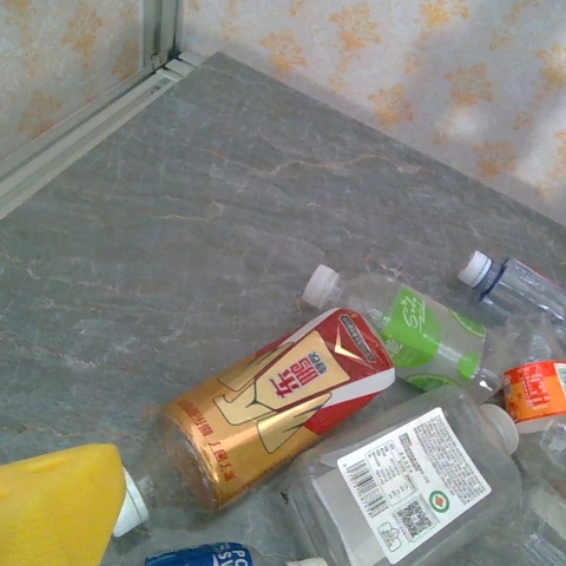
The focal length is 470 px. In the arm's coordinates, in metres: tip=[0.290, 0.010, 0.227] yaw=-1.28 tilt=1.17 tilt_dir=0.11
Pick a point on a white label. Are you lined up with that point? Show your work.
White label: at (412, 480)
Spot straight below the gripper: below the image
Error right in the image ≈ 0.104 m
Error up in the image ≈ 0.049 m
Image right, in the arm's axes = (cos(yaw), sin(yaw)) = (cos(-1.28), sin(-1.28)) = (0.287, -0.958)
Image up, in the arm's axes = (-sin(yaw), cos(yaw)) = (0.958, 0.287)
Move = error right · image right + error up · image up = 0.104 · (0.287, -0.958) + 0.049 · (0.958, 0.287) = (0.077, -0.086) m
Goal = tip + move = (0.290, 0.010) + (0.077, -0.086) = (0.367, -0.076) m
Distance to move = √(0.077² + (-0.086)²) = 0.115 m
Lined up (within 0.02 m)? 0.115 ≥ 0.02, so no
